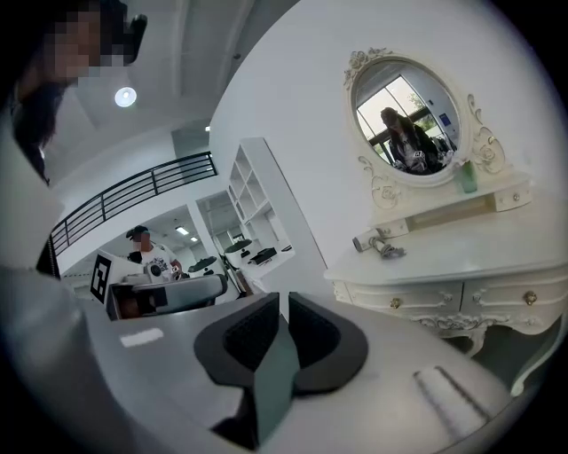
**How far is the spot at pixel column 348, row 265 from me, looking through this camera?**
0.514 metres

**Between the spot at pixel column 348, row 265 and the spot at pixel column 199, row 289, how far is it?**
0.545 metres

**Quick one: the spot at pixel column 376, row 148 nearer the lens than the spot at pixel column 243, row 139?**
yep

